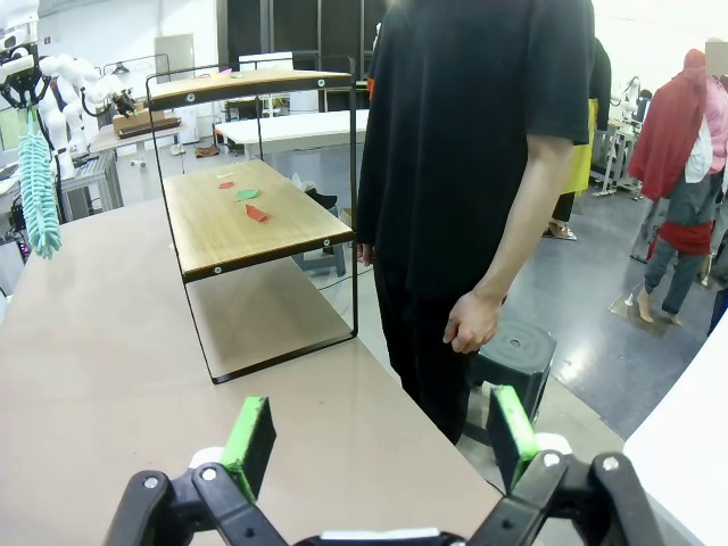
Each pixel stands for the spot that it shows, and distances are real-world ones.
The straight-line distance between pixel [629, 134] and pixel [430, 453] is 416.5 cm.
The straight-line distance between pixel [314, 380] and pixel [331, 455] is 11.6 cm.
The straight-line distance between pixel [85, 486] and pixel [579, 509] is 46.7 cm.
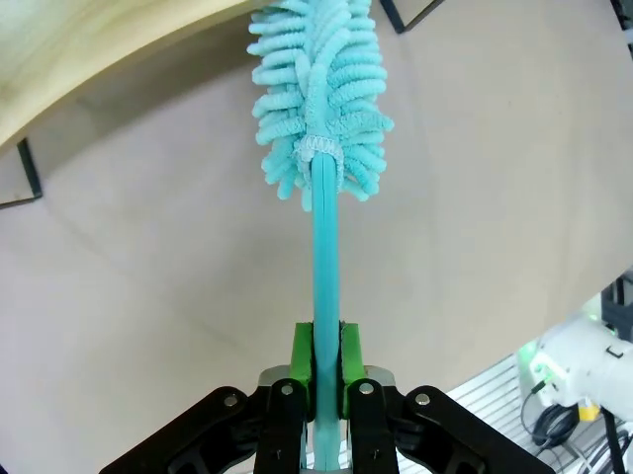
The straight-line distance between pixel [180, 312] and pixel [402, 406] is 28.1 cm.
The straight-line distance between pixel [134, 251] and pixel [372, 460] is 30.6 cm.
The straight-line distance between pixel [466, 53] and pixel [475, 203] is 16.0 cm.
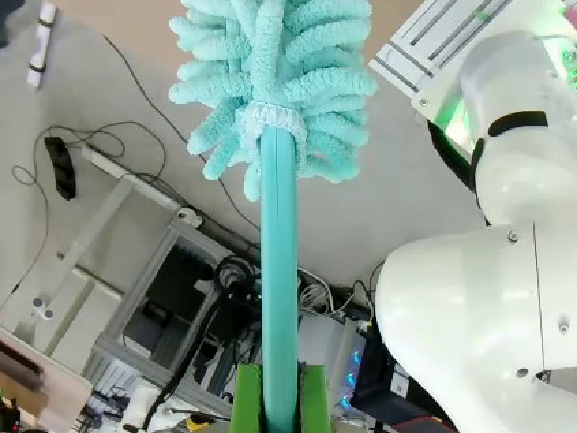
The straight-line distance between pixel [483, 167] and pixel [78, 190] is 211.1 cm.
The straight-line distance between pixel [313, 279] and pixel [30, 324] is 114.8 cm.
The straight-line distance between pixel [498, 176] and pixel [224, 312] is 159.5 cm.
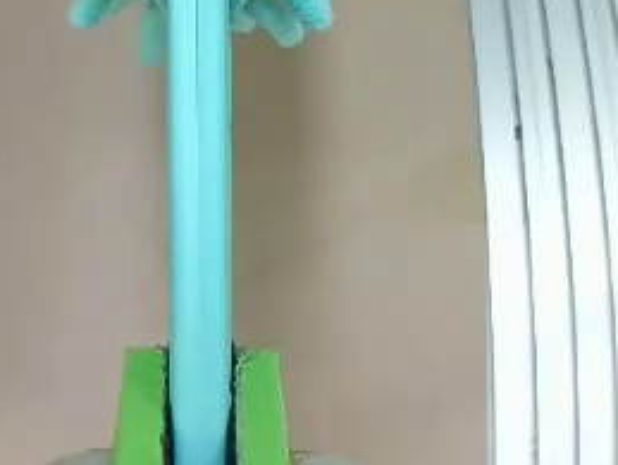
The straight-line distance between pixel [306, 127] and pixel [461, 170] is 8.3 cm.
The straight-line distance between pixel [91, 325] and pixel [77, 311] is 1.0 cm.
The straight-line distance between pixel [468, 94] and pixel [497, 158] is 15.6 cm.
